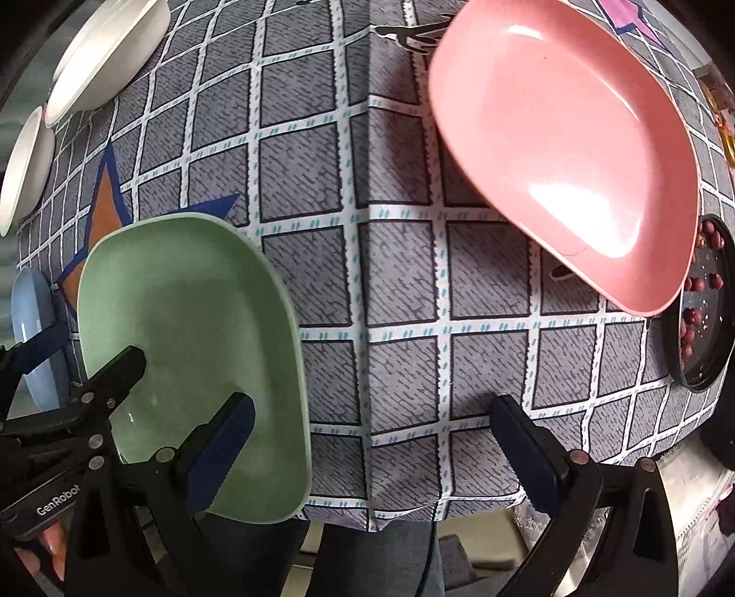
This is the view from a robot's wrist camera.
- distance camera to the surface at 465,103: 8.3 cm
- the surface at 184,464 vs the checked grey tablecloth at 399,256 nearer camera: the surface at 184,464
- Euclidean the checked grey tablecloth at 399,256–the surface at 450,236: 2.1 cm
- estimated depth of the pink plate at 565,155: 8.6 cm
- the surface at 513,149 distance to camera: 8.8 cm
